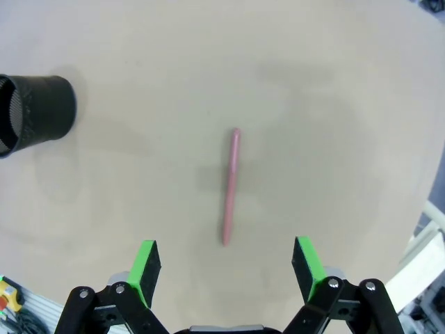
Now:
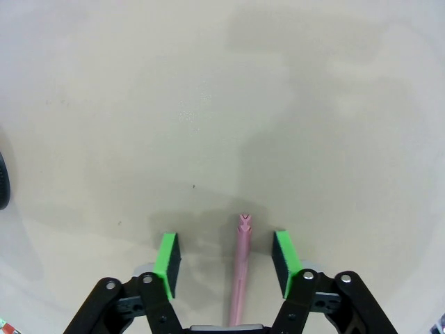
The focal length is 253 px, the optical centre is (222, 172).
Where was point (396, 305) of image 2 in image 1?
[349, 225]
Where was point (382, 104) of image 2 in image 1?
[309, 72]
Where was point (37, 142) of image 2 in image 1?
[112, 85]
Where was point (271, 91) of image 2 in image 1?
[251, 64]
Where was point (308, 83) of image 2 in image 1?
[269, 61]
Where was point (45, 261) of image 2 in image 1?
[86, 180]
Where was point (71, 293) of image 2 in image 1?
[101, 210]
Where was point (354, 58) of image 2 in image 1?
[293, 50]
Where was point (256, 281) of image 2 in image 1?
[242, 182]
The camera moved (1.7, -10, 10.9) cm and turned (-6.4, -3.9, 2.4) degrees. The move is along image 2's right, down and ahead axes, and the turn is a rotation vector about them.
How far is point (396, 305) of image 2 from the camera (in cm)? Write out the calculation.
Match in image 1: (349, 225)
Lens distortion: too large to triangulate
Depth ≈ 17.9 cm
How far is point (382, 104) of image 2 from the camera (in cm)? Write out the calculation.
Match in image 1: (309, 72)
Lens distortion: too large to triangulate
Depth ≈ 11.6 cm
